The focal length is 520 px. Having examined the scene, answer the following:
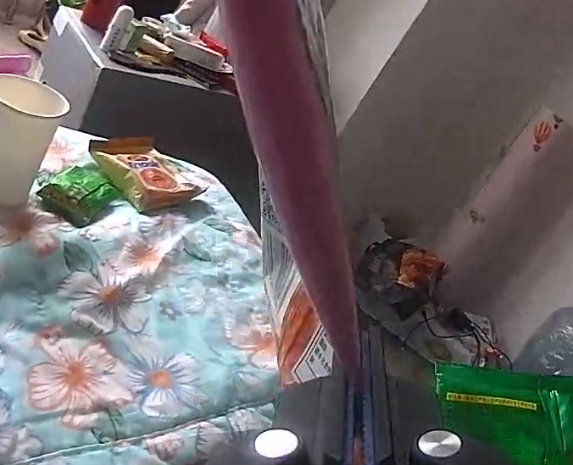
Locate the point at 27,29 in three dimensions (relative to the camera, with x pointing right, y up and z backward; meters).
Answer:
(-1.144, 0.847, -1.927)

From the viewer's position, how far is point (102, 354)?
12.60 inches

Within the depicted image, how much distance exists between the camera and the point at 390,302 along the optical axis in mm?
1404

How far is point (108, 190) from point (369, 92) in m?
1.047

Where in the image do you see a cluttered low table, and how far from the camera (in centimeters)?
[166,117], 115.1 centimeters

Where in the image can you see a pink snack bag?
(274, 74)

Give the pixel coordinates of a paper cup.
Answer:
(18, 140)

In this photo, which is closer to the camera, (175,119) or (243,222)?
(243,222)

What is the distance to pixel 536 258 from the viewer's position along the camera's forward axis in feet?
5.265

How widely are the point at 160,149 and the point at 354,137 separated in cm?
56.2

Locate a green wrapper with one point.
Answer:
[559, 425]

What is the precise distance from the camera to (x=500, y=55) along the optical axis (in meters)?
1.598

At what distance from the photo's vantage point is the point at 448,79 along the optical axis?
1521mm

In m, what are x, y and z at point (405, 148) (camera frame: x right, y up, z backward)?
(0.386, 0.275, -1.658)

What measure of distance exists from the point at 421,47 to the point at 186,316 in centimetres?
120.8

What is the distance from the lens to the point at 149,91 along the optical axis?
1.073 m

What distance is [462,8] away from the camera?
1.312 m

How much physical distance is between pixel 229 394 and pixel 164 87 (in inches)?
35.42

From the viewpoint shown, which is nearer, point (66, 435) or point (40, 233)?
point (66, 435)

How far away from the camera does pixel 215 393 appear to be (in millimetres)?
332

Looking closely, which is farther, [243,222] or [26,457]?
[243,222]
